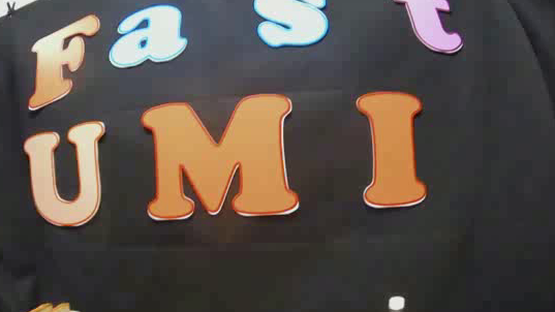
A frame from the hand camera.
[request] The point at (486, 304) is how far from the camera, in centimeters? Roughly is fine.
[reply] Roughly 69 cm
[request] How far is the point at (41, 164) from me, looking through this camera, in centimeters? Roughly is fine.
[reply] Roughly 76 cm
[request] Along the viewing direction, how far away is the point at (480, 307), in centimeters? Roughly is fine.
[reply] Roughly 69 cm
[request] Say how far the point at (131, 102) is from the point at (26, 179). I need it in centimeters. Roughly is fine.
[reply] Roughly 40 cm
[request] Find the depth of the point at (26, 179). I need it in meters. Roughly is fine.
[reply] Roughly 0.77 m
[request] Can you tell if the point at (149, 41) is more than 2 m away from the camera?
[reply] Nope
